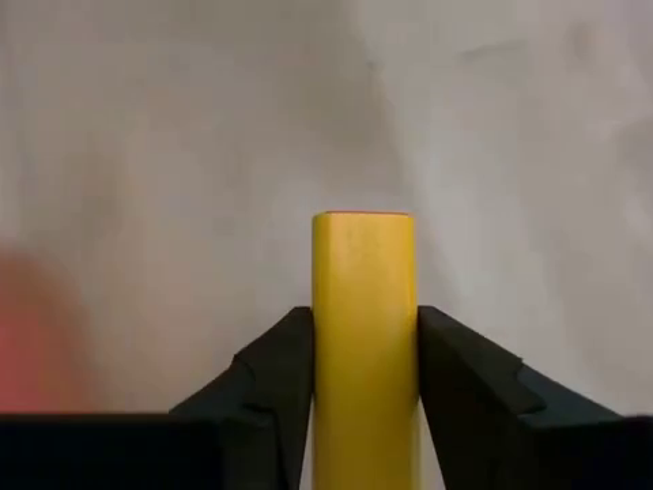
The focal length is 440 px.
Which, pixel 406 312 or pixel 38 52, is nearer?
pixel 406 312

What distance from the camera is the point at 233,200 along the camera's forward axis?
211 mm

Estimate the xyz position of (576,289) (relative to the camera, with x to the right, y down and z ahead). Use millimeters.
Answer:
(118, 21, 208)

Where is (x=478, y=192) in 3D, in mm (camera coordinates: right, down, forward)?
(74, -26, 216)

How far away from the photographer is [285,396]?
0.202 ft

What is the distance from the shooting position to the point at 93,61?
223 millimetres

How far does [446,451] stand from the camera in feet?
0.27

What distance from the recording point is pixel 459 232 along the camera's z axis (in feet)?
0.69

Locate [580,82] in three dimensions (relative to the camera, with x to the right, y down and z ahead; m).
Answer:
(0.132, -0.085, 0.229)

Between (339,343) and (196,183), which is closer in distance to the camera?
(339,343)

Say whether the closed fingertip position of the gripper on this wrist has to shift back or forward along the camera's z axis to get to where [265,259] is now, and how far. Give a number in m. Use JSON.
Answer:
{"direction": "forward", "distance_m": 0.097}

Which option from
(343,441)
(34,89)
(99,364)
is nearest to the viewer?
(343,441)

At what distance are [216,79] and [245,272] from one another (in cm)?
10.1

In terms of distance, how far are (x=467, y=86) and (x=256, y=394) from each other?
21.1cm

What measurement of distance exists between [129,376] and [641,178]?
26.3 cm

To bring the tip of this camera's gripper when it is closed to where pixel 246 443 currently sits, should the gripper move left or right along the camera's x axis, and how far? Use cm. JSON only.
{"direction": "left", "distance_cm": 1.7}

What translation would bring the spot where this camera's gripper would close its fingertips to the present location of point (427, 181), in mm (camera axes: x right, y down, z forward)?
(40, -50, 107)

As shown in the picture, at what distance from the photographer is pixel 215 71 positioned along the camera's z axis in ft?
0.74

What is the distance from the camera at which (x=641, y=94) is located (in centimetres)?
22.8

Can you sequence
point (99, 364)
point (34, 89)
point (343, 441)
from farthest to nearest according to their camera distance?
point (34, 89)
point (99, 364)
point (343, 441)

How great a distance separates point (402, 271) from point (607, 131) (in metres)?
0.19

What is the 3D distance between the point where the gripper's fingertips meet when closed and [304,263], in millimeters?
100

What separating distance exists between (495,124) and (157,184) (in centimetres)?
17.1

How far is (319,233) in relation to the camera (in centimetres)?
9.8

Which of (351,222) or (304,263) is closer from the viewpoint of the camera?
(351,222)

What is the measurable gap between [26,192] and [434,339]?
0.21 metres

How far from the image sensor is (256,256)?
20.6 cm
